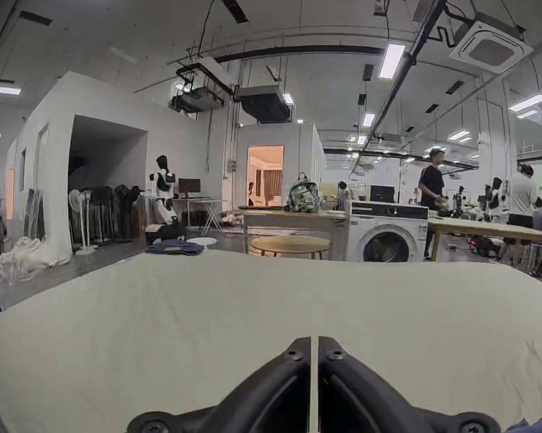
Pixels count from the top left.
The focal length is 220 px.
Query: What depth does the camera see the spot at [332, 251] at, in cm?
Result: roughly 182.7 centimetres
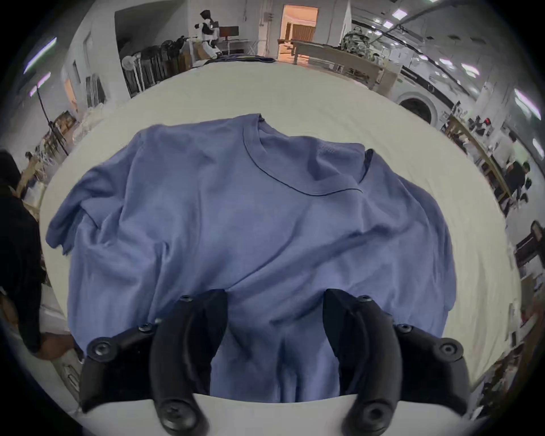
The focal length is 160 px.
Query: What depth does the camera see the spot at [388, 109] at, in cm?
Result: roughly 39.6 centimetres
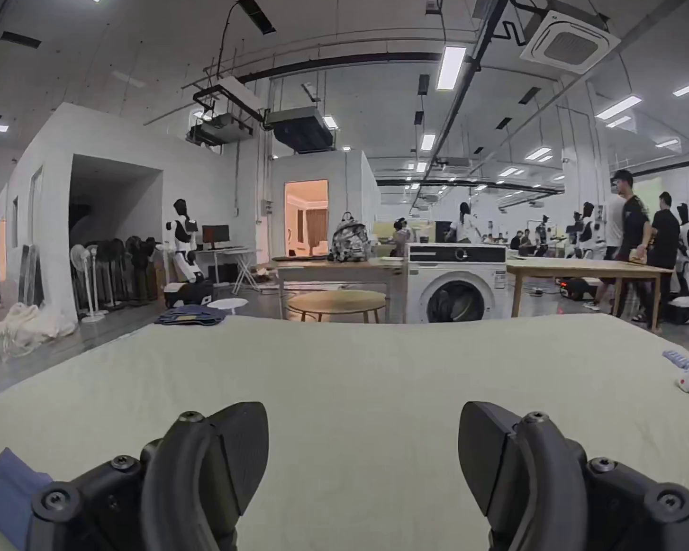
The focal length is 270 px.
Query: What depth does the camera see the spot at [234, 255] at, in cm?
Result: roughly 572.0 centimetres
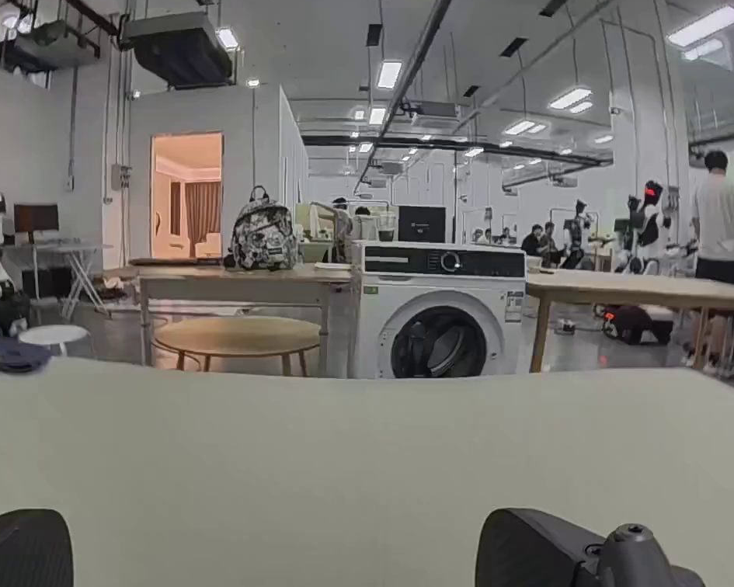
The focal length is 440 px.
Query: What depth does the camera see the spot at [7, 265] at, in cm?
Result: roughly 415.0 centimetres
